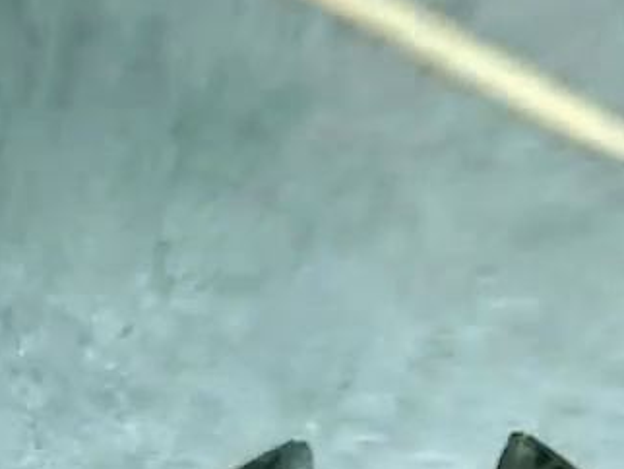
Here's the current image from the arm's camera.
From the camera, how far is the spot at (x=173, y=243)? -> About 0.173 meters.
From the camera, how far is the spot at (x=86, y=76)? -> About 0.170 meters.
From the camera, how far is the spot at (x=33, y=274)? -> About 0.173 meters.
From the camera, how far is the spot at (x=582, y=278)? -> About 0.176 meters.
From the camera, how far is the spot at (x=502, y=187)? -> About 0.173 meters.
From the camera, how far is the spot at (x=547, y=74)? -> About 0.170 meters.
